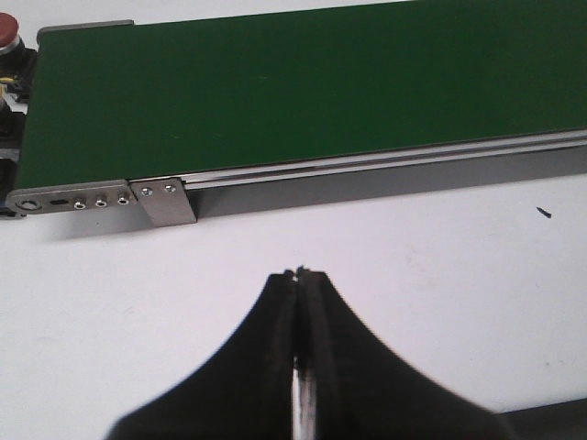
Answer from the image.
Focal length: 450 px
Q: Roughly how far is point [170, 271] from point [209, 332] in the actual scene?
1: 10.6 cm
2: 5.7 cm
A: 2: 5.7 cm
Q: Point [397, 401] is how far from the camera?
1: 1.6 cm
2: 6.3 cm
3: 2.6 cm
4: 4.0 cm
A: 2: 6.3 cm
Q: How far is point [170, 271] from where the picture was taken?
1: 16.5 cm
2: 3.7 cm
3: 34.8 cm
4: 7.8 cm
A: 3: 34.8 cm
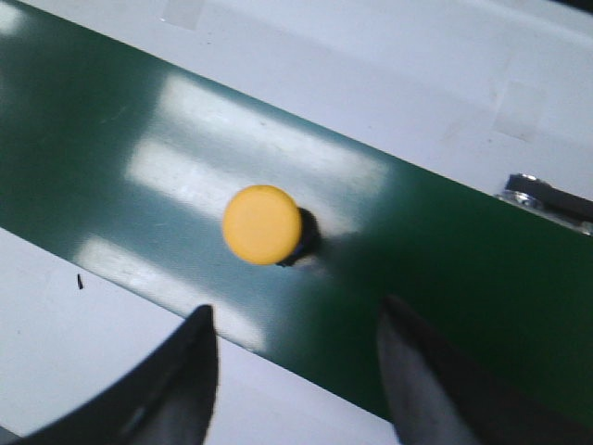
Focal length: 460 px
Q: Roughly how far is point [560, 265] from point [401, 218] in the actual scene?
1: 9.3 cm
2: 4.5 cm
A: 1: 9.3 cm
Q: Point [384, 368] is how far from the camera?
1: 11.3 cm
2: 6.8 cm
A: 1: 11.3 cm
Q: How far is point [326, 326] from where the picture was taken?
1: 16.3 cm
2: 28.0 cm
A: 2: 28.0 cm
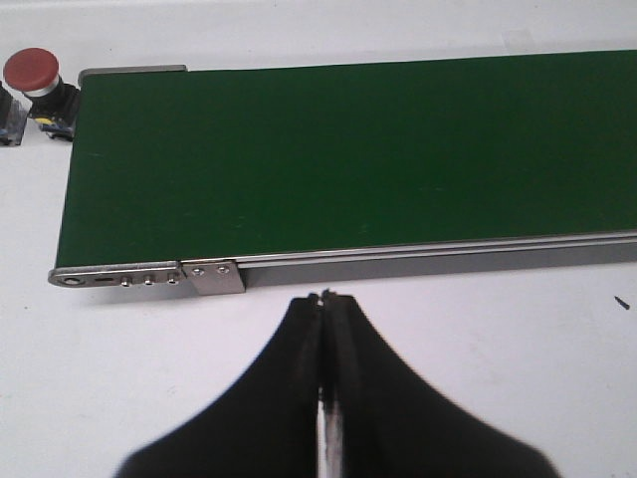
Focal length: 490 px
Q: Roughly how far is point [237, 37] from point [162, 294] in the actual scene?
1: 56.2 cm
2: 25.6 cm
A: 2: 25.6 cm
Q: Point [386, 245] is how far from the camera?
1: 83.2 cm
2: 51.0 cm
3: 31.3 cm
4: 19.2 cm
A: 3: 31.3 cm
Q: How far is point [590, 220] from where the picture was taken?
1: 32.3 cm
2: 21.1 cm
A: 1: 32.3 cm
